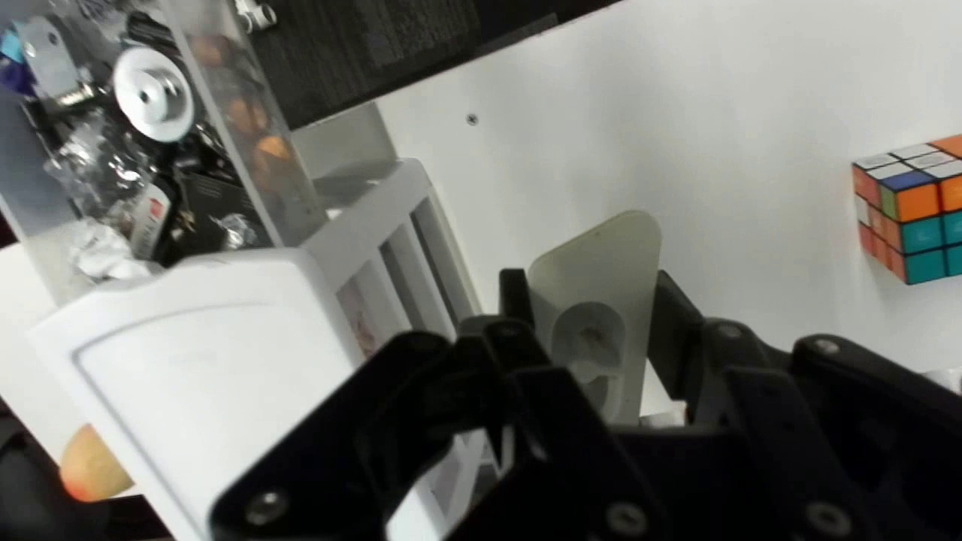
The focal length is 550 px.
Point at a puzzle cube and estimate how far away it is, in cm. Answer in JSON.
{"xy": [910, 177], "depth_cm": 28.9}
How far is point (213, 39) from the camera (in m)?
0.239
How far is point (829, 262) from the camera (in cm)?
36.1
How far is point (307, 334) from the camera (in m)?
0.253
